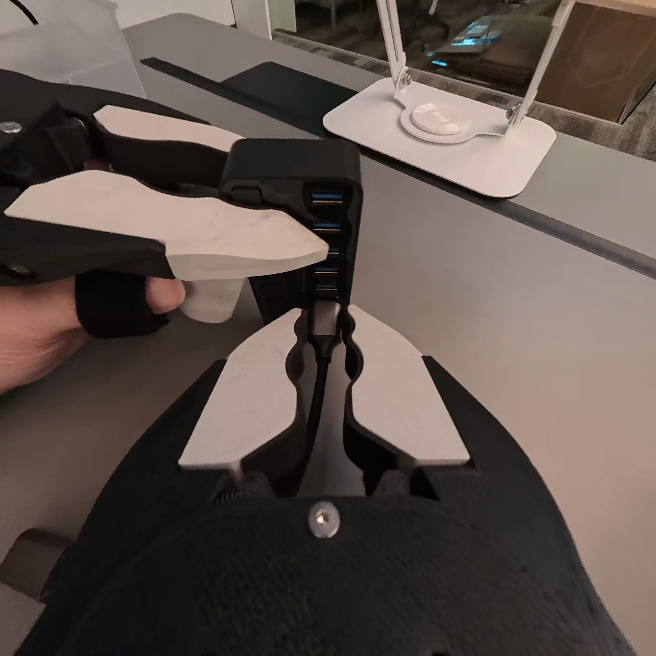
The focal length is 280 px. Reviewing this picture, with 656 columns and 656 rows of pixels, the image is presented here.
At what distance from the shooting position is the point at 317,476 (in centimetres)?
14.2

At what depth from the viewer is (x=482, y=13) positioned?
278.8 centimetres

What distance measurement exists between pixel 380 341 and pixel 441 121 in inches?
12.49

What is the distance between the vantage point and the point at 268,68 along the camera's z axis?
388 mm

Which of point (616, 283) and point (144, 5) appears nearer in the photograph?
point (616, 283)

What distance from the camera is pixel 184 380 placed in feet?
0.543

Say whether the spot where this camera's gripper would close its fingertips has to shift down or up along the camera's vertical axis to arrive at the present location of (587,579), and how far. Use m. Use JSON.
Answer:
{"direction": "down", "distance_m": 0.050}

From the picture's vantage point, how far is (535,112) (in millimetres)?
1826

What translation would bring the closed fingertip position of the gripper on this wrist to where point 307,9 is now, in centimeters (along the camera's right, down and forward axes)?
(-20.8, -326.9, 268.8)

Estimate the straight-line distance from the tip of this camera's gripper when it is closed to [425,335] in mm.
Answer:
78

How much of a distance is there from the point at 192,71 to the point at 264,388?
0.502 metres

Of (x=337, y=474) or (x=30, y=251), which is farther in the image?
(x=337, y=474)

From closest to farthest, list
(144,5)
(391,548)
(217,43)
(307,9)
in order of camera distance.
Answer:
1. (391,548)
2. (217,43)
3. (144,5)
4. (307,9)

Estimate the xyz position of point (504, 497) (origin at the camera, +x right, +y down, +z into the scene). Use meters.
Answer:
(0.036, 0.035, 0.057)

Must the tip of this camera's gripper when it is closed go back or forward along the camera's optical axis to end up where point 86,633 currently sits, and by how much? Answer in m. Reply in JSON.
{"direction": "back", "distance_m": 0.107}

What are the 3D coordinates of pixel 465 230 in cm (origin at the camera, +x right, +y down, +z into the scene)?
(11.7, -8.3, 23.3)

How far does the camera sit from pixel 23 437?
148 mm

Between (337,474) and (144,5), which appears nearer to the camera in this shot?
(337,474)

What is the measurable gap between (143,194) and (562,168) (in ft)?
1.223

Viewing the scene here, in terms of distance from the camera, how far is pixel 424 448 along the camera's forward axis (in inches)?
2.61

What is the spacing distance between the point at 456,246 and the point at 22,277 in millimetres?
246

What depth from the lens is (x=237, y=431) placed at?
0.231 feet

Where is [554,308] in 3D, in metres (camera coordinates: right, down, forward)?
(0.160, -0.014, 0.195)

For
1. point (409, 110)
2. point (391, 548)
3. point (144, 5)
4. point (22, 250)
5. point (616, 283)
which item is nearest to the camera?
point (391, 548)

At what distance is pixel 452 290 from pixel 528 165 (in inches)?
7.28

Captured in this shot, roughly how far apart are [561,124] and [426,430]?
258.8cm

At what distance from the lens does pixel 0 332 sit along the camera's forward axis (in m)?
0.095
